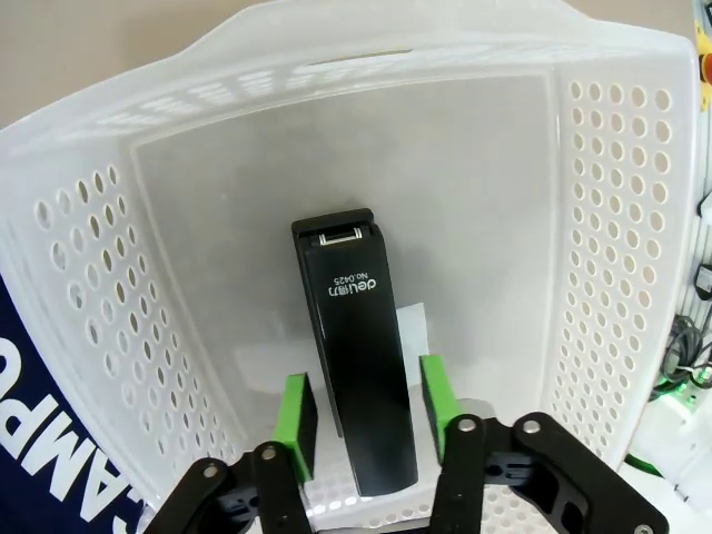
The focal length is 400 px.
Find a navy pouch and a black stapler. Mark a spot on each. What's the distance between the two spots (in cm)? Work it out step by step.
Navy pouch: at (33, 445), depth ≈ 13.1 cm
Black stapler: at (356, 357), depth ≈ 15.0 cm
Difference in the image plane ≈ 15.3 cm
Depth difference = 15.0 − 13.1 = 1.9 cm
Straight-line distance = √(difference in the image plane² + depth difference²) = √(15.3² + 1.9²) = 15.4 cm
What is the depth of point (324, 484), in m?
0.232
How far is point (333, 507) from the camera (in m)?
0.240
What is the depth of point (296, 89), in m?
0.137
